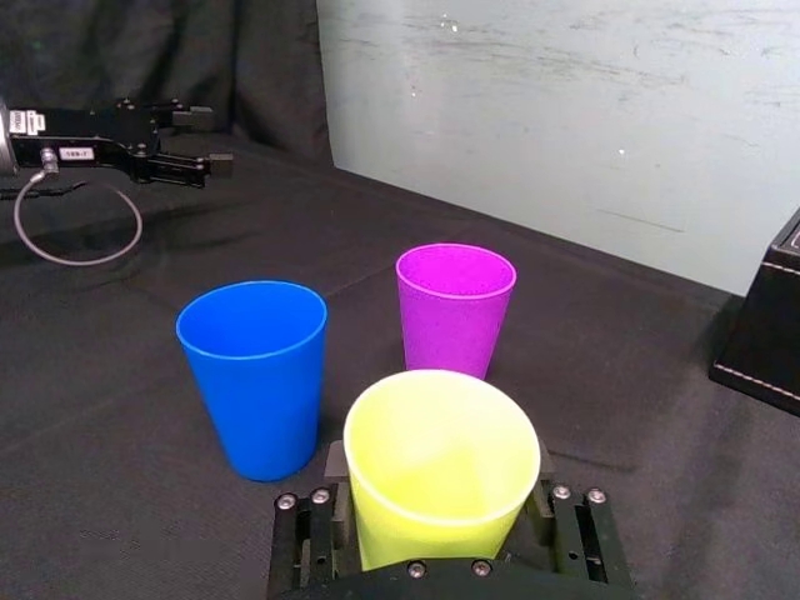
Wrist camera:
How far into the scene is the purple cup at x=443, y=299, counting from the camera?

23.8 centimetres, roughly.

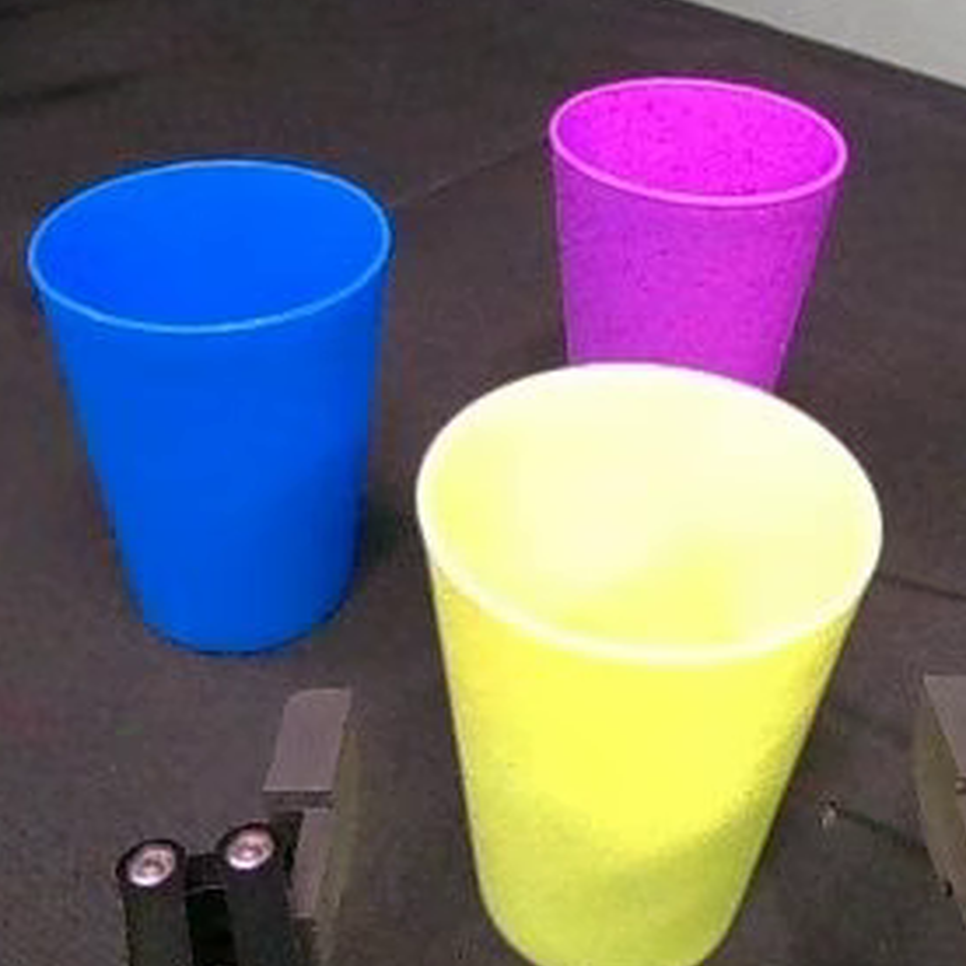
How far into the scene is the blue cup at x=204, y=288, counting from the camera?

28.3 centimetres, roughly.

